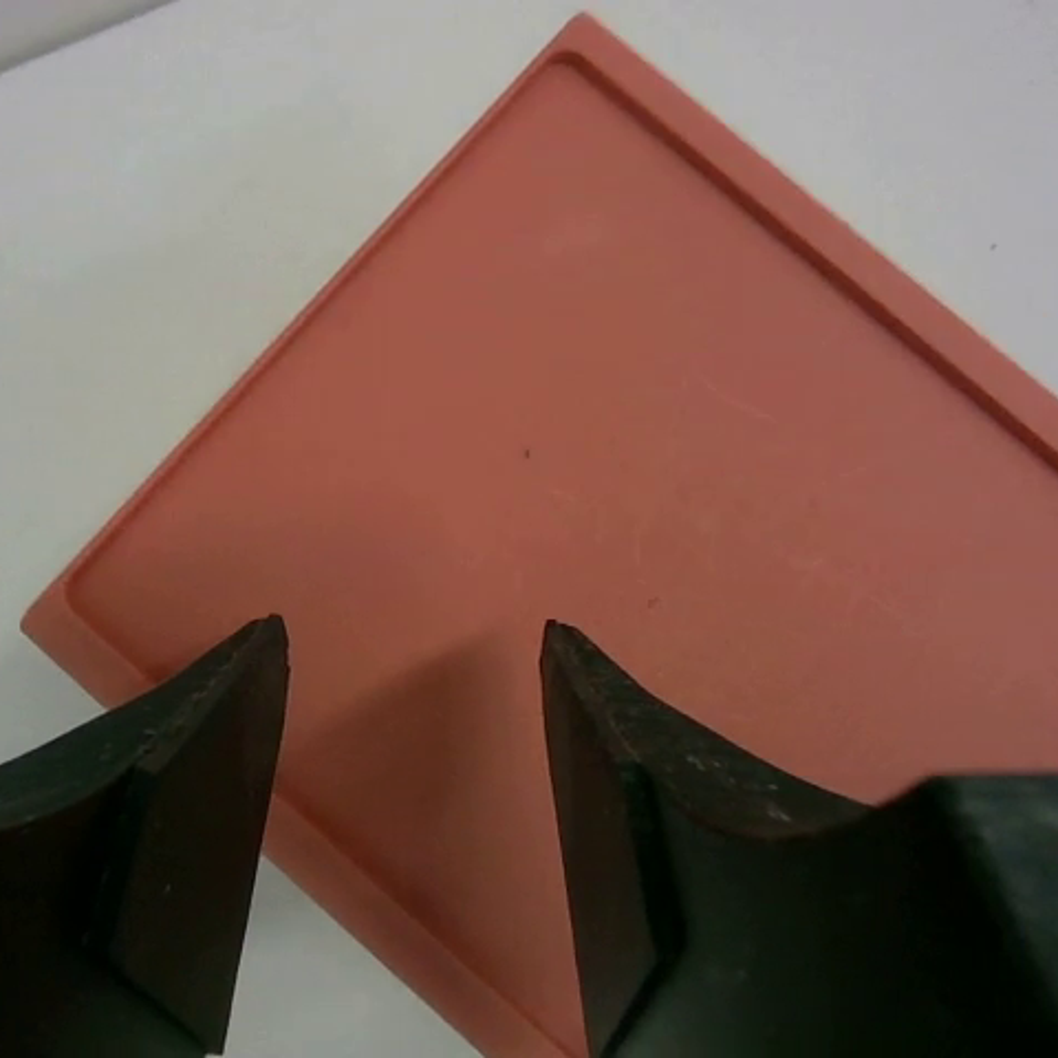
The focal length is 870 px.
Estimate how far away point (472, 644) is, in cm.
18.0
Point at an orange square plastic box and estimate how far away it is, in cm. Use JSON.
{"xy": [664, 441], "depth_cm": 18.5}
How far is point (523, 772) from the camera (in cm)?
17.8
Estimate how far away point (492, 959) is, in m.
0.174
